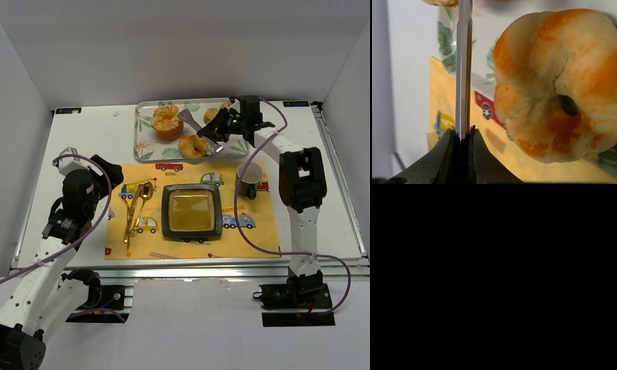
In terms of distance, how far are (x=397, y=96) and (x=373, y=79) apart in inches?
3.69

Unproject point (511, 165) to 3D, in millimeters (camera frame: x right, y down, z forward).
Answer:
(19, 84, 281)

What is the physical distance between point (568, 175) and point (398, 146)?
663mm

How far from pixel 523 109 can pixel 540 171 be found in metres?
0.093

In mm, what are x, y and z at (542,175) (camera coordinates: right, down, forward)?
(47, 82, 242)

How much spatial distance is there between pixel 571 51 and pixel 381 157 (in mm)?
814

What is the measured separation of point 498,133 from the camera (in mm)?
294

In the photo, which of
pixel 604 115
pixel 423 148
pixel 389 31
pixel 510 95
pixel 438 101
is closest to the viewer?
pixel 604 115

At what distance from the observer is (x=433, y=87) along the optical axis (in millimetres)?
444

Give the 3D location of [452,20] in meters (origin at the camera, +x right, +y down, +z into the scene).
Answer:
(-0.058, -0.099, 0.348)

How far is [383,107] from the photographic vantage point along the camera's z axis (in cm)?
74.5

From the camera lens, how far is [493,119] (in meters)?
0.299

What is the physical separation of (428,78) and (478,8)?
21.7 cm

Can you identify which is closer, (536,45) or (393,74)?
(536,45)

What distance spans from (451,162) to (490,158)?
0.016 m

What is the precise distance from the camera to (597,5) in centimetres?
17.4

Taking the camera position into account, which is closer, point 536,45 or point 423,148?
point 536,45

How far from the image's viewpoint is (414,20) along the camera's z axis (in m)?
0.481

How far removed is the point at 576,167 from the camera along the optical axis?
0.684 ft

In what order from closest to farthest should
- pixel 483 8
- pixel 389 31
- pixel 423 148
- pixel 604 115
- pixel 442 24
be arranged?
1. pixel 604 115
2. pixel 483 8
3. pixel 442 24
4. pixel 423 148
5. pixel 389 31

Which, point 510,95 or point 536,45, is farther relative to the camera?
point 510,95

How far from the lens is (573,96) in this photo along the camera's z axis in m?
0.162

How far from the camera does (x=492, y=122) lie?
0.988 ft
